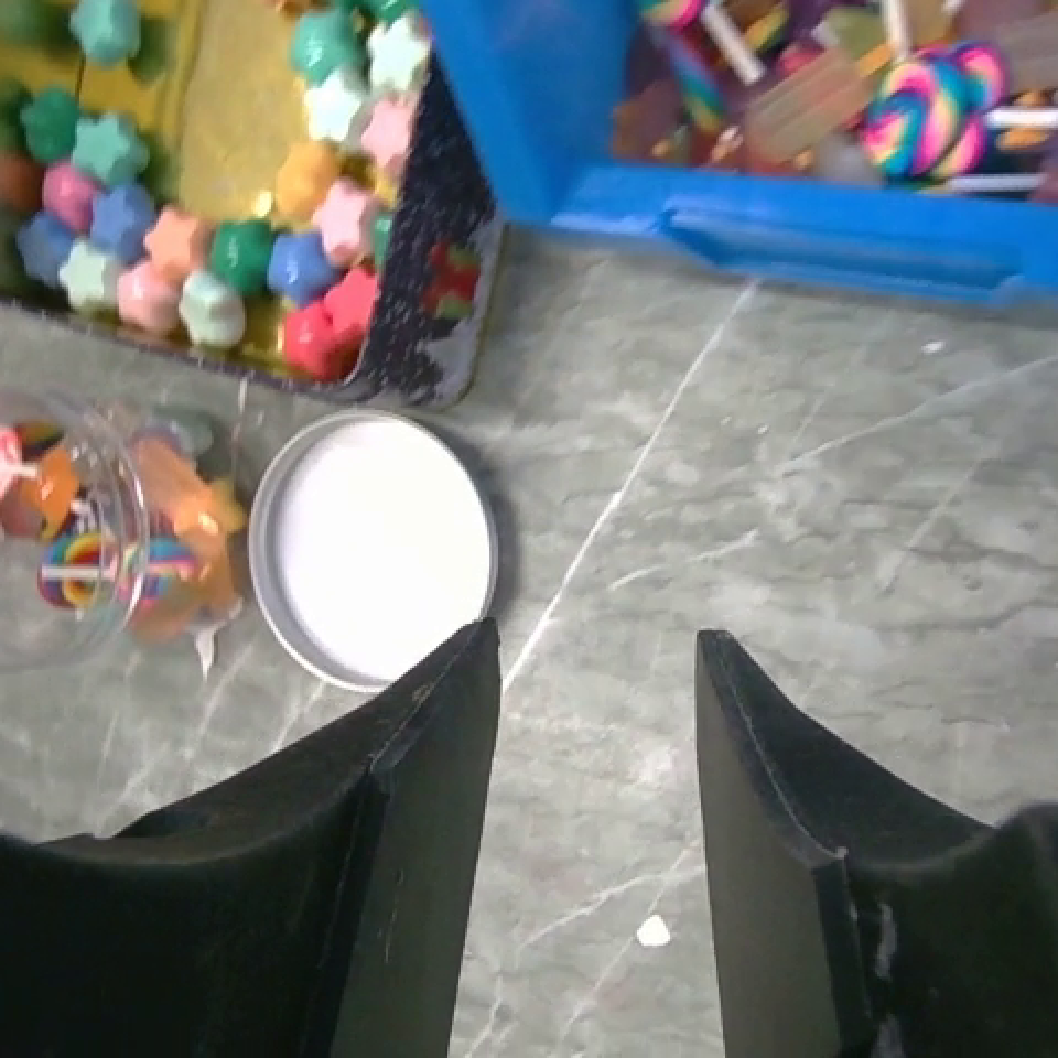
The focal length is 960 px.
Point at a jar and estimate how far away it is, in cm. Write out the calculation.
Location: (71, 527)
Opposite edges: (72, 397), (72, 660)
Apparent size = 660 - 397 = 263 px
True size ≈ 8.4 cm
Depth = focal length * true size / apparent size = 960 * 8.4 / 263 = 30.7 cm
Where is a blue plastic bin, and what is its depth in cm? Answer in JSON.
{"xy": [532, 54], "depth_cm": 19.1}
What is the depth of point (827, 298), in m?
0.252
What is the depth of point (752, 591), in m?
0.263
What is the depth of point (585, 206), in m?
0.212
